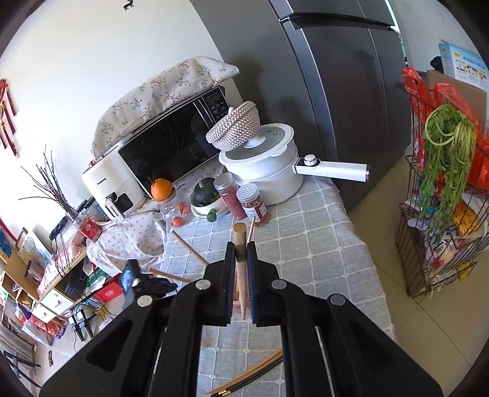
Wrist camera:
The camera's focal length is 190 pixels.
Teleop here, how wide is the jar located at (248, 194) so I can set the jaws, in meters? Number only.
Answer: 0.054
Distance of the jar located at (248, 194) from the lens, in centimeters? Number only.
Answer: 47.7
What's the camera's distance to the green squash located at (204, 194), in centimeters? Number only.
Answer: 61.1
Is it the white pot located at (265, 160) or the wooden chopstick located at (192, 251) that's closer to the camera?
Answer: wooden chopstick
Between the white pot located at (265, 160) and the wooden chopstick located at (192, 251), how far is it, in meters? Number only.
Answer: 0.275
